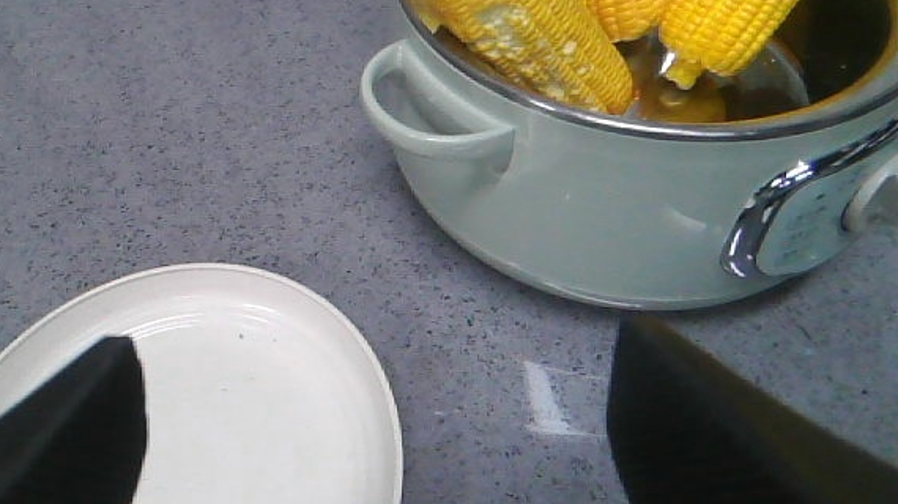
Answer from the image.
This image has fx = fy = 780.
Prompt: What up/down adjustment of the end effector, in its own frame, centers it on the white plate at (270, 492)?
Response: 17.4 cm down.

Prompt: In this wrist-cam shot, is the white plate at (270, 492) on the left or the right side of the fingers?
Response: Left.

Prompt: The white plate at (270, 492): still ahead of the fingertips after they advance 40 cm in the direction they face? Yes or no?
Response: No.

